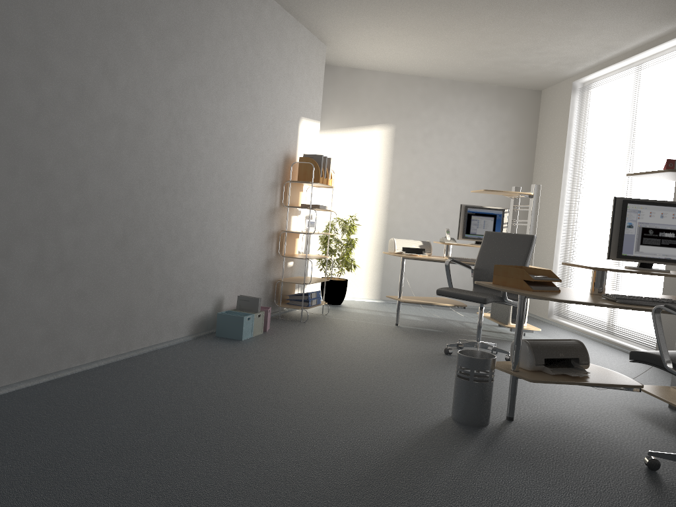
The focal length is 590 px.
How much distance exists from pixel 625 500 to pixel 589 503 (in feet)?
0.60

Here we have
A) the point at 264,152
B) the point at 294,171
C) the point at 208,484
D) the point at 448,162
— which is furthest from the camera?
the point at 448,162

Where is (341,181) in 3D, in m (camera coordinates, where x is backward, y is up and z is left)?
(-7.59, 0.94, -0.05)

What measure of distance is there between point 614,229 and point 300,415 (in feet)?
6.99

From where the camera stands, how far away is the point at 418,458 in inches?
103

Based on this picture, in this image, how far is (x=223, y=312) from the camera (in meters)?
4.83

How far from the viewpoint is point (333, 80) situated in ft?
24.6

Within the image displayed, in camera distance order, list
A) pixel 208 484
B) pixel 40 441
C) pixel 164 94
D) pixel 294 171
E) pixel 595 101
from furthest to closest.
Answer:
1. pixel 595 101
2. pixel 294 171
3. pixel 164 94
4. pixel 40 441
5. pixel 208 484

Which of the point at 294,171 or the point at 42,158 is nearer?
the point at 42,158

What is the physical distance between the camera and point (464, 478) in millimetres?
2448

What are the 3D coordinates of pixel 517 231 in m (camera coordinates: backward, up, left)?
(-7.94, 0.30, -2.44)

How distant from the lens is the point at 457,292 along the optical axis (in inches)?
185

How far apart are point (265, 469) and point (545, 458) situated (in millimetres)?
1328

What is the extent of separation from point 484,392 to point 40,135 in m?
2.71

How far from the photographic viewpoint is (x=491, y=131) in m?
7.80

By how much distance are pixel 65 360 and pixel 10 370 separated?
1.24ft

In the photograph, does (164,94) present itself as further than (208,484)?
Yes

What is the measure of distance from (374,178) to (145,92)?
4183 mm

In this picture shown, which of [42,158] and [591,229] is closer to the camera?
[42,158]

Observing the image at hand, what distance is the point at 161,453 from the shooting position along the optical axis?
8.01 feet

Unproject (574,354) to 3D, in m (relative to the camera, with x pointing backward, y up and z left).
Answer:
(-3.37, -0.58, -1.36)

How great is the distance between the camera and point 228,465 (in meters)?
2.38

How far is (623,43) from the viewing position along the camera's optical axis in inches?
226
